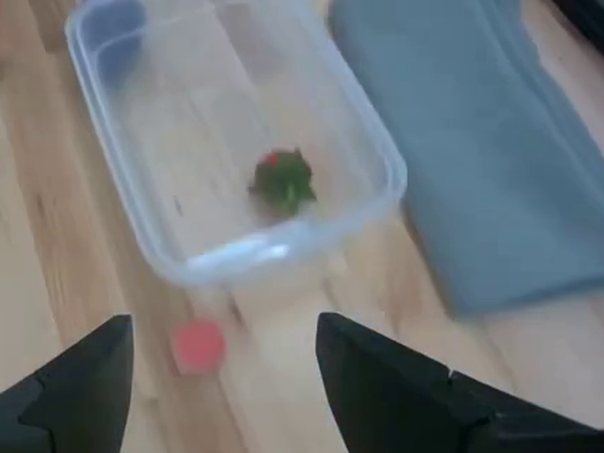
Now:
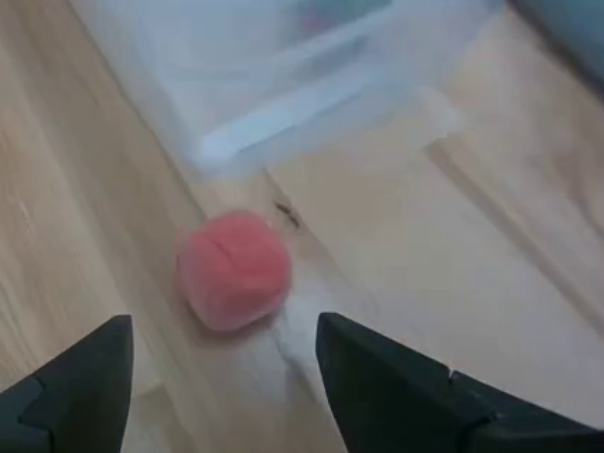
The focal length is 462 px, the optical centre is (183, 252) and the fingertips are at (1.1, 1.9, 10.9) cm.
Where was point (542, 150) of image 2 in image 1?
[386, 289]
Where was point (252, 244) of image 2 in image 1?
[206, 338]
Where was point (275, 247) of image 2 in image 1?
[220, 339]
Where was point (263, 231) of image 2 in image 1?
[214, 332]
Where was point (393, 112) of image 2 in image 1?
[307, 257]
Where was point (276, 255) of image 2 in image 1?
[220, 344]
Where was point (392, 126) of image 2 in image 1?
[304, 266]
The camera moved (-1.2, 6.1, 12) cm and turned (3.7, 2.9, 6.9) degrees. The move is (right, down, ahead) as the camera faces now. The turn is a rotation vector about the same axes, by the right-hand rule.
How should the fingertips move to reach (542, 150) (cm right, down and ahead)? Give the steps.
In image 1: (386, 289)
Lens distortion: small
Without the rotation = (386, 289) rotated by (-3.7, -2.9, -6.9) degrees = (364, 295)
Disparity in x = 364 - 542 = -178 px
Pixels from centre = 364 - 183 = 181 px
Depth = (focal length · move right - pixels from centre · move ahead) / disparity = (462 · (-1.2) - 181 · 12) / (-178) = (-554.4 - 2172) / (-178) = -2726.4 / (-178) = 15.3 cm
Right of the camera = (x - centre x) · depth / focal length = (542 - 183) · 15.3 / 462 = 11.9 cm
Down from the camera = (y - centre y) · depth / focal length = (150 - 252) · 15.3 / 462 = -3.4 cm
From the fingertips = (right, down, depth) - fingertips = (11.9, -3.4, 15.3) - (1.1, 1.9, 10.9) = (10.8, -5.3, 4.4) cm
Between the fingers? no
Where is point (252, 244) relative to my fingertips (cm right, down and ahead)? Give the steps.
In image 1: (206, 338)
Lens distortion: small
Without the rotation = (206, 338) rotated by (-3.7, -2.9, -6.9) degrees = (195, 367)
Disparity in y = 367 - 244 = 123 px
Pixels from centre = 367 - 252 = 115 px
Depth = (focal length · move down - pixels from centre · move ahead) / disparity = (462 · 6.1 - 115 · 12) / 123 = (2818.2 - 1380) / 123 = 1438.2 / 123 = 11.7 cm
Right of the camera = (x - centre x) · depth / focal length = (252 - 183) · 11.7 / 462 = 1.7 cm
Down from the camera = (y - centre y) · depth / focal length = (244 - 252) · 11.7 / 462 = -0.2 cm
From the fingertips = (right, down, depth) - fingertips = (1.7, -0.2, 11.7) - (1.1, 1.9, 10.9) = (0.6, -2.1, 0.8) cm
Between the fingers? maybe
